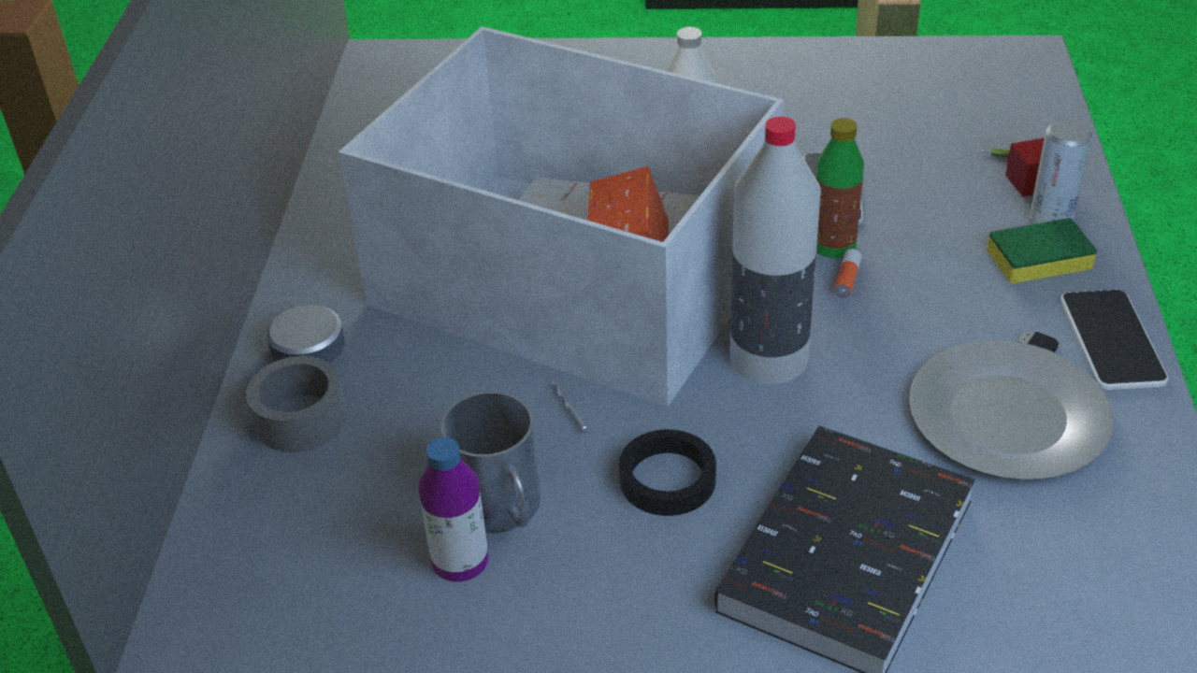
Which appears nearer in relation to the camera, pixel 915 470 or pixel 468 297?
pixel 915 470

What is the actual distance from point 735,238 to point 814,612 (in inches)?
15.91

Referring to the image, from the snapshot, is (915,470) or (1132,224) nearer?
(915,470)

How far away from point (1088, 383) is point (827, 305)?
308mm

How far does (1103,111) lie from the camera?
10.646 ft

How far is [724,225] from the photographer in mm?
1589

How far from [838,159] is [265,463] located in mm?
732

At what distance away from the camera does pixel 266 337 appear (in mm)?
1709

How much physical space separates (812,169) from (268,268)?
2.319 feet

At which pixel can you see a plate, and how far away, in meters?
(1011, 409), 1.565 meters

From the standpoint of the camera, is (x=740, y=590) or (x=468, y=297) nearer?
(x=740, y=590)

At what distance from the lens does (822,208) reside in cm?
174.0

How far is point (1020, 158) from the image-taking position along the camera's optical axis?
6.040 ft

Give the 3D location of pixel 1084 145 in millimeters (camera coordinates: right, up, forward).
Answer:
(570, 224, 1713)

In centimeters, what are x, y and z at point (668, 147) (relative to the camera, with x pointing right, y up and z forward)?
(8.4, 22.9, 176.2)

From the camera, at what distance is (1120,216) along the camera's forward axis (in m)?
1.818

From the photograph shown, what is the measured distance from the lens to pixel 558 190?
1.804 meters

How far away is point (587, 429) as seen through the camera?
5.147 feet
